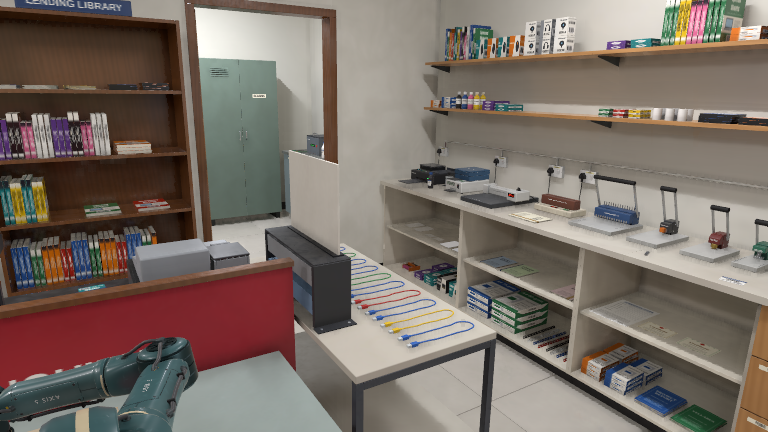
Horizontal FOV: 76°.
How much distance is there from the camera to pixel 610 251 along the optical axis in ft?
7.69

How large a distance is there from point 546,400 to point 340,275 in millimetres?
1613

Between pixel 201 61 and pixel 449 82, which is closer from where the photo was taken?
pixel 449 82

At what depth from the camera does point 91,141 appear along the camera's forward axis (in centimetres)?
275.7

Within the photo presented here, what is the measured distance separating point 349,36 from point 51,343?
119.73 inches

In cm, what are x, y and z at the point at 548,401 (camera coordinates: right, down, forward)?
(86.6, 97.7, 259.2)

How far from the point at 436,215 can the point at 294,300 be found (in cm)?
278.3

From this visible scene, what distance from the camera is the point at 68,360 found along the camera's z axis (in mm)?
1318

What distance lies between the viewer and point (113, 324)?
53.46 inches

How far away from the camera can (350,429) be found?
175.7 cm

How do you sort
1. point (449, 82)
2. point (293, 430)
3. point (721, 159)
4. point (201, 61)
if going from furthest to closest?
point (201, 61)
point (449, 82)
point (721, 159)
point (293, 430)

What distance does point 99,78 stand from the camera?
2.94 m

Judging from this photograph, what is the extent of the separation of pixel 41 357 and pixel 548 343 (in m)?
2.56

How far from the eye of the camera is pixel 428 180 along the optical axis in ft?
12.38

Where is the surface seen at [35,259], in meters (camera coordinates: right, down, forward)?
(-1.944, 0.243, 2.744)

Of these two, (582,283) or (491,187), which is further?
(491,187)

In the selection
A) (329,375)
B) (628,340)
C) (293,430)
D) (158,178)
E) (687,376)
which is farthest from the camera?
(158,178)

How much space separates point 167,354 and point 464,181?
9.799ft

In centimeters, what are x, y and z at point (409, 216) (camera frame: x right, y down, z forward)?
(22.4, 0.4, 432.3)

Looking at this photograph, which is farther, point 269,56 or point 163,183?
point 269,56

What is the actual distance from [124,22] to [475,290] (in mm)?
2708

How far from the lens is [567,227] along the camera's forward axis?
2.74 m

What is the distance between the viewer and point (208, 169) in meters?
5.63
